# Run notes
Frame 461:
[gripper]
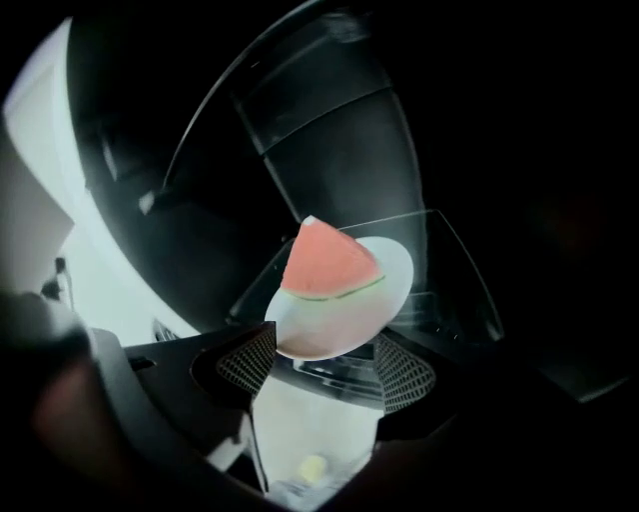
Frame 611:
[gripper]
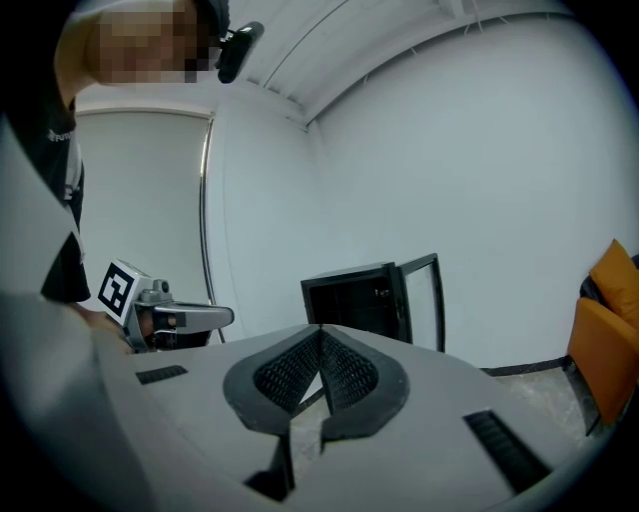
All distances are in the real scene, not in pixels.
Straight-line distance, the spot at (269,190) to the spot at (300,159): 24 in.
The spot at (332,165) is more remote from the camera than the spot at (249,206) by 19 in.
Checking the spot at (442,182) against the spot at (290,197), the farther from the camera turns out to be the spot at (290,197).
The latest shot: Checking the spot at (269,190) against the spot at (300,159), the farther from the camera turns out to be the spot at (300,159).
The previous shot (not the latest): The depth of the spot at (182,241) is 6 in.
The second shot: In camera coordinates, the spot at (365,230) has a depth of 50 in.
